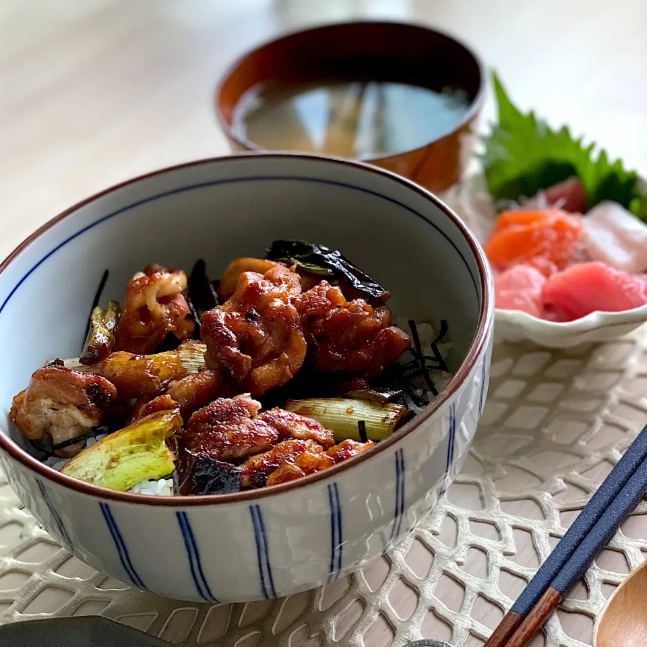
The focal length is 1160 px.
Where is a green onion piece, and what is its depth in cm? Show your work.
Location: (351, 416)
Opposite edges: (285, 407), (404, 419)
Apparent span = √((404 − 285)² + (419 − 407)²) = 120 px
Physical span ≈ 3.5 cm
Depth = focal length × physical span / apparent span = 1160 × 3.5 / 120 = 33.8 cm
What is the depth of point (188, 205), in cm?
39.8
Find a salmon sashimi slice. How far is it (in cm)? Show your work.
Location: (534, 239)
Opposite edges: (485, 244), (581, 234)
Apparent span = √((581 − 485)² + (244 − 234)²) = 97 px
Physical span ≈ 3.8 cm
Depth = focal length × physical span / apparent span = 1160 × 3.8 / 97 = 45.4 cm
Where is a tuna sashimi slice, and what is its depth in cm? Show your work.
Location: (520, 290)
Opposite edges: (495, 279), (542, 300)
Apparent span = √((542 − 495)² + (300 − 279)²) = 51 px
Physical span ≈ 2.0 cm
Depth = focal length × physical span / apparent span = 1160 × 2.0 / 51 = 45.5 cm
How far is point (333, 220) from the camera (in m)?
0.398
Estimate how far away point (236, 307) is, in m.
0.347
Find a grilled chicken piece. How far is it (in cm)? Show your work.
Location: (257, 331)
Opposite edges: (240, 389), (275, 265)
Apparent span = √((275 − 240)² + (389 − 265)²) = 129 px
Physical span ≈ 3.8 cm
Depth = focal length × physical span / apparent span = 1160 × 3.8 / 129 = 34.2 cm
